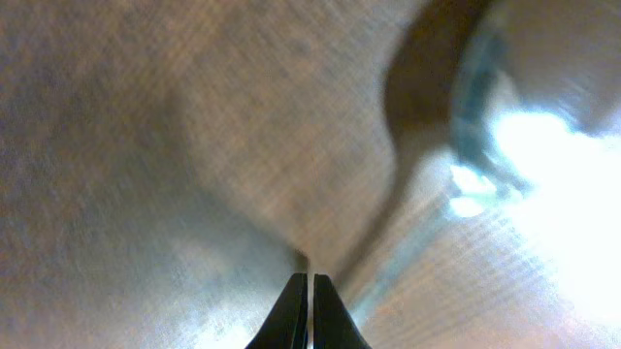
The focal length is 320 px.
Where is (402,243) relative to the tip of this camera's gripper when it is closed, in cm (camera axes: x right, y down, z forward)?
(2.9, -1.3, 0.1)

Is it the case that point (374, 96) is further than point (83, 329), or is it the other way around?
point (83, 329)

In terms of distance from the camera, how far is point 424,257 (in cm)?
9.9

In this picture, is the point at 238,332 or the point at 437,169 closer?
the point at 437,169

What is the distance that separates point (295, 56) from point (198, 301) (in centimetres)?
8.1

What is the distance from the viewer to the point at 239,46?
2.65 inches

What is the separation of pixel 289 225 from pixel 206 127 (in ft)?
0.116

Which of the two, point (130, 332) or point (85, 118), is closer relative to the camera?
point (85, 118)

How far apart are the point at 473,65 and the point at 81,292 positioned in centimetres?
12.6

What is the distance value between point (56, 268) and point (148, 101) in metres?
0.061

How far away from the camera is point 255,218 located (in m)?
0.088

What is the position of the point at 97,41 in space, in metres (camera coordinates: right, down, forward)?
(-0.044, -0.028, 0.065)

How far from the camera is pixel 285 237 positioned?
0.301 feet

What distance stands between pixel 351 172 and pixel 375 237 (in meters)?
0.024

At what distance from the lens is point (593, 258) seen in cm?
10.5

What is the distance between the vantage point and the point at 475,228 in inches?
3.76

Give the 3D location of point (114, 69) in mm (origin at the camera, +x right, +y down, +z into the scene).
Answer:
(-42, -23, 68)

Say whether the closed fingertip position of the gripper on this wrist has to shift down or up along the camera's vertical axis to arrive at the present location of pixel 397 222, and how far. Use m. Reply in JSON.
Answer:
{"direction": "up", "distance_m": 0.020}

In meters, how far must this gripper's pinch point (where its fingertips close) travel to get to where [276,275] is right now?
0.011

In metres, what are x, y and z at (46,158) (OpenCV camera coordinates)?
(-0.063, -0.004, 0.075)

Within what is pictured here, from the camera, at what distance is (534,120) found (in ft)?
0.264

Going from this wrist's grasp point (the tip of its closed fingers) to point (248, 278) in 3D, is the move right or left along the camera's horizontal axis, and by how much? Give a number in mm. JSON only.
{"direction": "left", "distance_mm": 18}

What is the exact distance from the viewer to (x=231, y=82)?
71 mm

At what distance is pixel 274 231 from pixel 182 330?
5.2 cm

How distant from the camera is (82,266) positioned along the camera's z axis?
91 millimetres
